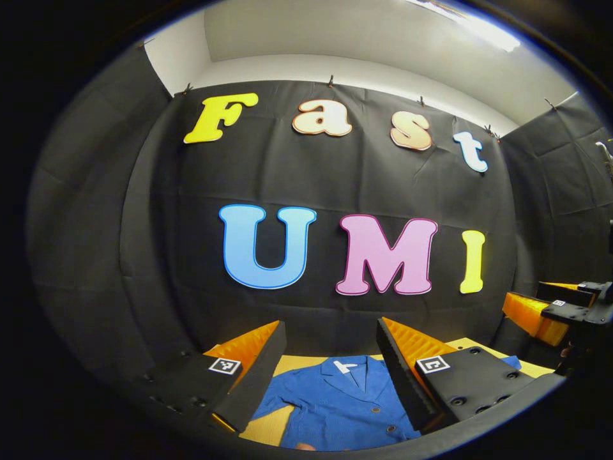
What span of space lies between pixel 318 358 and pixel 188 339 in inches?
22.25

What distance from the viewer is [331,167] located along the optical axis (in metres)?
0.700

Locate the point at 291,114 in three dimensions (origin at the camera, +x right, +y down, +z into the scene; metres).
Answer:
(-0.078, -0.552, 0.733)

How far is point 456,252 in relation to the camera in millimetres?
644

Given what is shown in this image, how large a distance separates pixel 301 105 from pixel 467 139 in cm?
85.3

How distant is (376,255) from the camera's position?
2.152 feet

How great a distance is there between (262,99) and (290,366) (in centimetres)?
123.2

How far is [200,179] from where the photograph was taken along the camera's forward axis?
0.698 meters

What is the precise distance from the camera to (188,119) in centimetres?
74.3

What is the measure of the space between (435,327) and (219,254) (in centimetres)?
89.1

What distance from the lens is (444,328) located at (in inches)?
23.98

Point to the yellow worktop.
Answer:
[265, 428]

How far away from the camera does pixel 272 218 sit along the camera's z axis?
2.210 ft

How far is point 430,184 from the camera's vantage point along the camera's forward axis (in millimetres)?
688

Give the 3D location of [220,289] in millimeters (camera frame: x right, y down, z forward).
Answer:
(-312, 237, 658)
